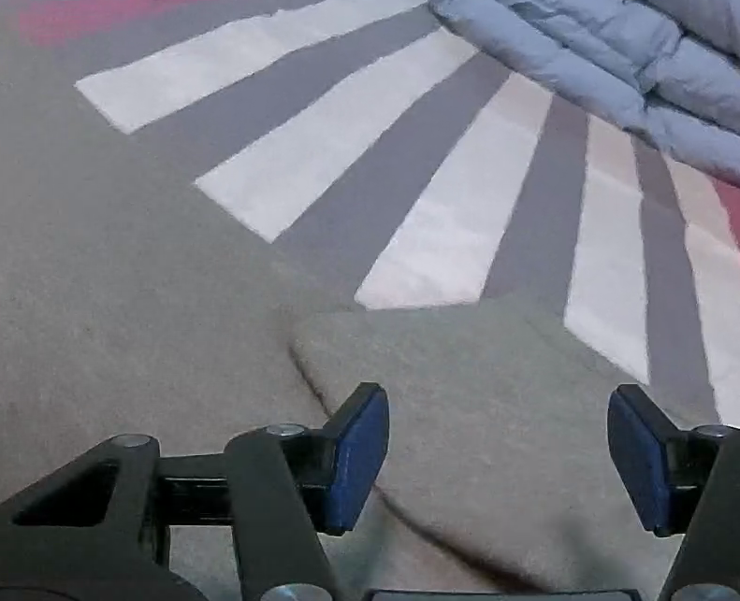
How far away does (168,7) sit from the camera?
470mm

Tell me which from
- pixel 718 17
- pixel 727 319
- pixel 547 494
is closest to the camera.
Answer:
pixel 547 494

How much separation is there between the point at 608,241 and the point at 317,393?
0.953ft

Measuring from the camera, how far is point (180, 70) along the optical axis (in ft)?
1.338

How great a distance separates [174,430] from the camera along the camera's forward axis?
0.224 meters

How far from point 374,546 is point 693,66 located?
0.703 m

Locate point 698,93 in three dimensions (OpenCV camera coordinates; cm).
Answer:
(37.3, -23.7, 71.6)

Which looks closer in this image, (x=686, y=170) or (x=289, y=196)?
(x=289, y=196)

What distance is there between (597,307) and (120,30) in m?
0.350

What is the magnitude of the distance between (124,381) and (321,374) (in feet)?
0.245

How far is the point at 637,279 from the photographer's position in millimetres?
451

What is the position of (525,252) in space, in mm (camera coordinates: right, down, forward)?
(93, -28, 413)

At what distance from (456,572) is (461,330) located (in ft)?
0.431

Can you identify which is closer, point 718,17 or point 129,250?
point 129,250

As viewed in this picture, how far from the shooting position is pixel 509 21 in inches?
29.44

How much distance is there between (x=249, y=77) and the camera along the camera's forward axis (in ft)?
1.436

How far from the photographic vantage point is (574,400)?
1.045ft

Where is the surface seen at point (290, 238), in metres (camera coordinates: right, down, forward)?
(-0.038, -0.029, 0.331)

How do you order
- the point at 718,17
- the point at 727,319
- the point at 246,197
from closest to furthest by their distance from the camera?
the point at 246,197
the point at 727,319
the point at 718,17

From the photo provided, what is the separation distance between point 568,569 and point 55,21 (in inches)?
16.15

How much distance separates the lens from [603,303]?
16.01 inches

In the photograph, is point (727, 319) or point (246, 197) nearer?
point (246, 197)

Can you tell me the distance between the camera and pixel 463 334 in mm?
325
